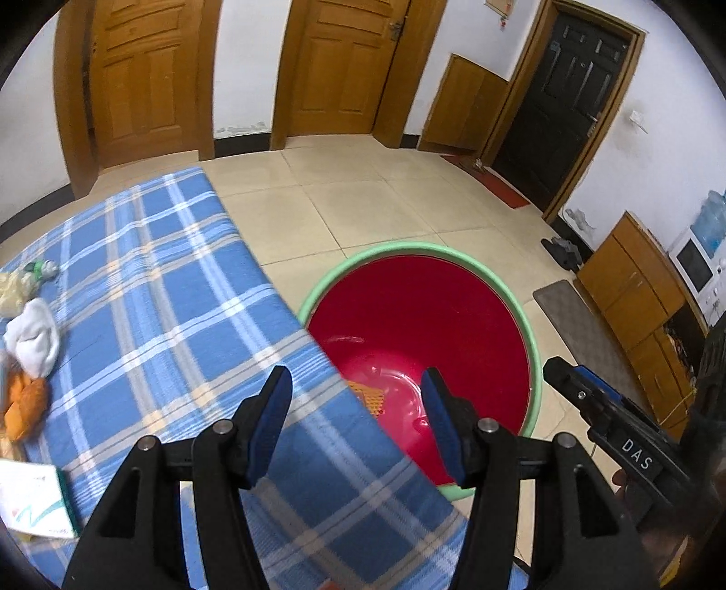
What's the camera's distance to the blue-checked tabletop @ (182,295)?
~0.2 metres
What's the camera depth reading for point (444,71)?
~1.4 metres
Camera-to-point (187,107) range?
~1.1 metres
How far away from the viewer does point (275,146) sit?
~1.5 metres
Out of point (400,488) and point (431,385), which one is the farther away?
point (400,488)
